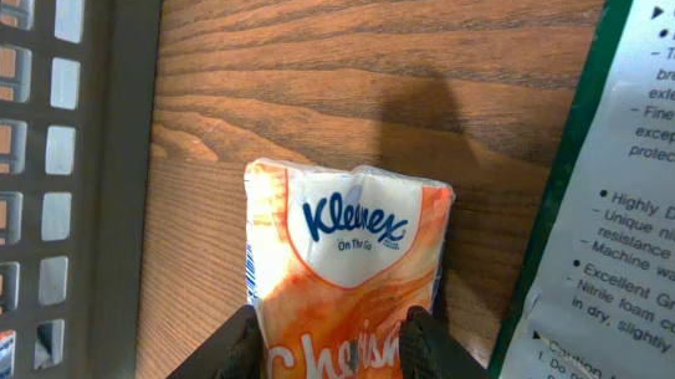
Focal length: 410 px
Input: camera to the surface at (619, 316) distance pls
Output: Around 7.8 centimetres
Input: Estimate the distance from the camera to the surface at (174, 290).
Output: Around 22.8 centimetres
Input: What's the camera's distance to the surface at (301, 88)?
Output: Around 15.7 centimetres
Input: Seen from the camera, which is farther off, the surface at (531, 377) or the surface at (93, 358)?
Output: The surface at (93, 358)
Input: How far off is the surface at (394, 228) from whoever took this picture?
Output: Around 8.7 centimetres
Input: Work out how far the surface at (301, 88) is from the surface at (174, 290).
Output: Around 14.4 centimetres
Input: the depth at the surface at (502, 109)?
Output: Around 10.3 centimetres
